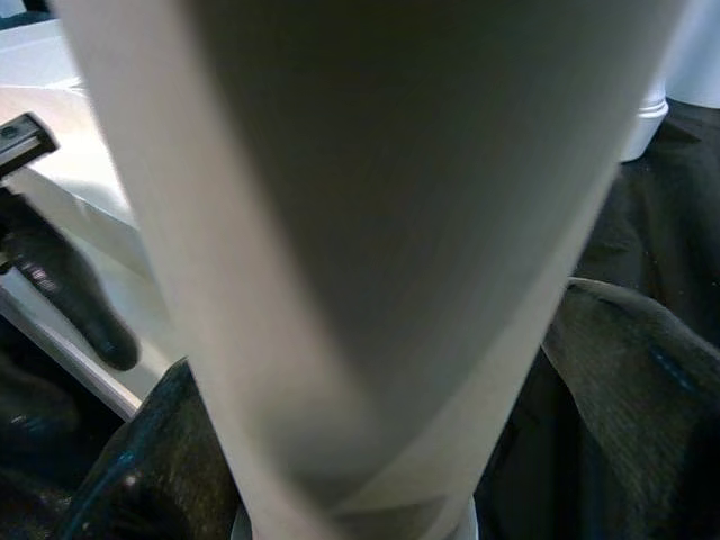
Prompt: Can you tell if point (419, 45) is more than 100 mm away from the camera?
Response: no

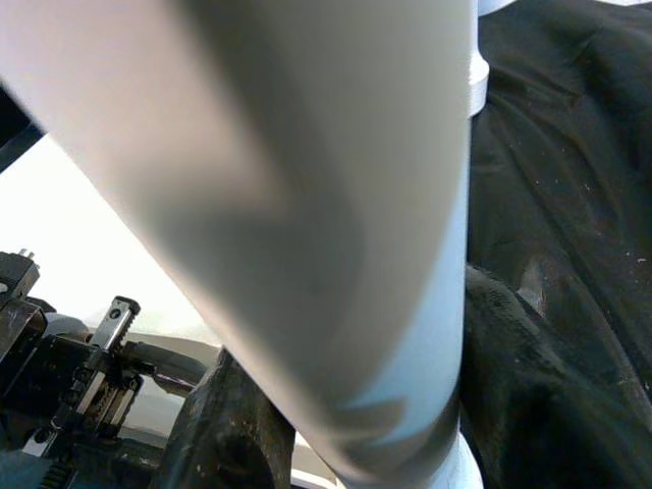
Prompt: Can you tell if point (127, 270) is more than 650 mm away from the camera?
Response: no

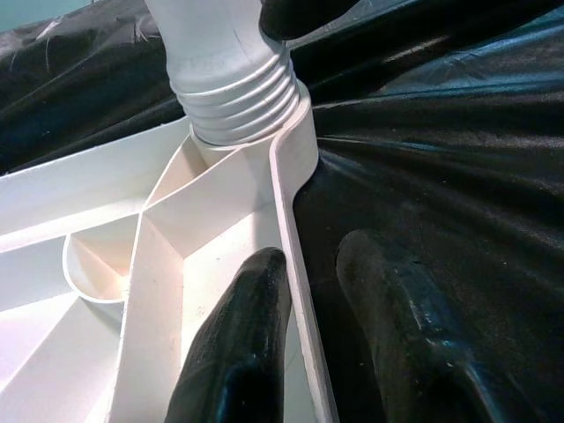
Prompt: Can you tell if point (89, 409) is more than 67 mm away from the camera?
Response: yes

